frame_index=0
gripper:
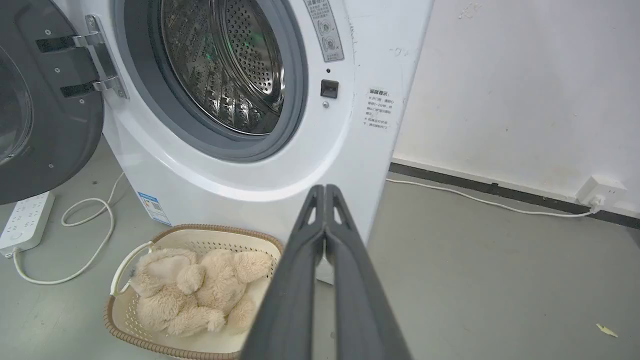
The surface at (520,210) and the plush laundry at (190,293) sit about 99.2 cm from each other.
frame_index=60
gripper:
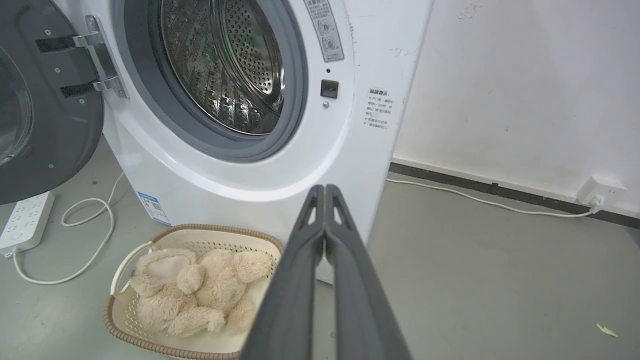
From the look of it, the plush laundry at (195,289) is 45.4 cm from the camera.
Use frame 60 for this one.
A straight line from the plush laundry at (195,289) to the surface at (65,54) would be 44.6 cm long.
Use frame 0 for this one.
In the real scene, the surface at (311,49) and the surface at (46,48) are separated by 41.7 cm, point to point.
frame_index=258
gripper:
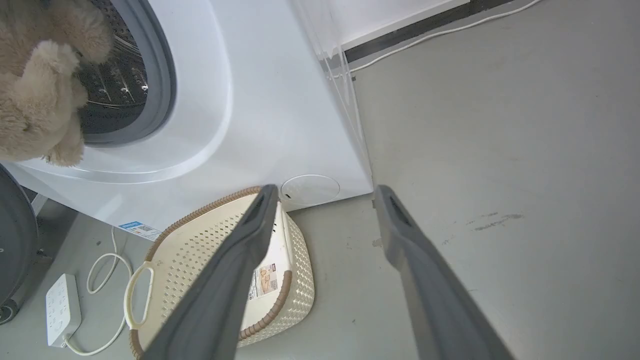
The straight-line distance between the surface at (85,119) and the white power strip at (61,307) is 65.9 cm.
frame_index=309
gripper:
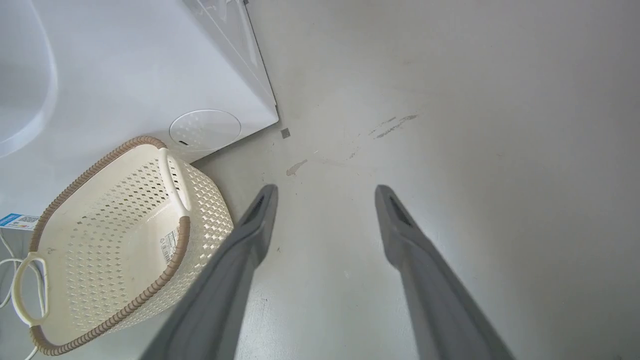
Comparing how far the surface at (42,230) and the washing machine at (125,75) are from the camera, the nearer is the washing machine at (125,75).
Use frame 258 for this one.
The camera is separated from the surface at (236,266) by 6.9 cm.
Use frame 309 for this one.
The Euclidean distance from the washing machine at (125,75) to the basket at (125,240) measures 36.6 cm.
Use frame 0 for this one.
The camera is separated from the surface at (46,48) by 35.2 cm.
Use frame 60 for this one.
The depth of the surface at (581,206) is 75.7 cm.
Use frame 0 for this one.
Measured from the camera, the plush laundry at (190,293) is 45.1 cm away.
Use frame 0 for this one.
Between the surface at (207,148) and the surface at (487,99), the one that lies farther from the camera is the surface at (487,99).
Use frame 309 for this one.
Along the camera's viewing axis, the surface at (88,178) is 38.0 cm out.
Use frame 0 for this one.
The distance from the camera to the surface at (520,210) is 80.2 cm.
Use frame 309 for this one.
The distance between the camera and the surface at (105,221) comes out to 45.2 cm.
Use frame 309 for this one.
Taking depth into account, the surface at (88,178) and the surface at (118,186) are 4.6 cm apart.
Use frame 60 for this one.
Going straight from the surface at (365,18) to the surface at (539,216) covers 92.7 cm.
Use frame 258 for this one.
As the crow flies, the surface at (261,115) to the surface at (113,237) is 82.0 cm.
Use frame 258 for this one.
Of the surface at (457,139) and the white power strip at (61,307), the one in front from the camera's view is the surface at (457,139).
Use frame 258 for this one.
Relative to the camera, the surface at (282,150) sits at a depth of 37.2 cm.
